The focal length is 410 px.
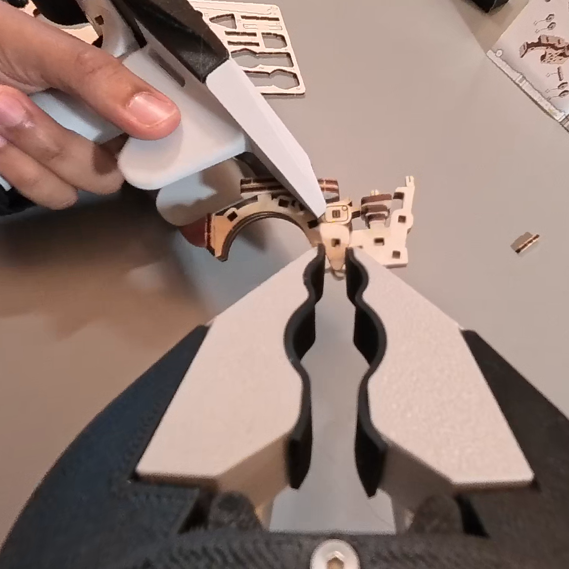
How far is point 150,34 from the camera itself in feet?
0.526

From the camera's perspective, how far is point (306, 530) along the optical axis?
0.172 m

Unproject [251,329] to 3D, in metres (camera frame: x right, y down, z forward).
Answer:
(-0.006, 0.010, 0.096)

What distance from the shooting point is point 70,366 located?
19.2 cm

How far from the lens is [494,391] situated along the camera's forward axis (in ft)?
0.241

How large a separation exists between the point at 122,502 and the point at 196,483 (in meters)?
0.011

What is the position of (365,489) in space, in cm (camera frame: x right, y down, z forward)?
(3.8, 9.1, 17.7)

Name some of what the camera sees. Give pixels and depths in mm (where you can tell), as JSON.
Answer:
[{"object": "table", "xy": [429, 126], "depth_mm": 281}, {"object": "small plate", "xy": [334, 238]}]

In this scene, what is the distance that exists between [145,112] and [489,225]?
207 millimetres

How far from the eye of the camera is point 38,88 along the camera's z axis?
0.564 ft

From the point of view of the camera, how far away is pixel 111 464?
0.229 feet

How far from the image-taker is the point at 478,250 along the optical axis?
240 mm

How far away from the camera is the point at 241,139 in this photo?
0.158 metres
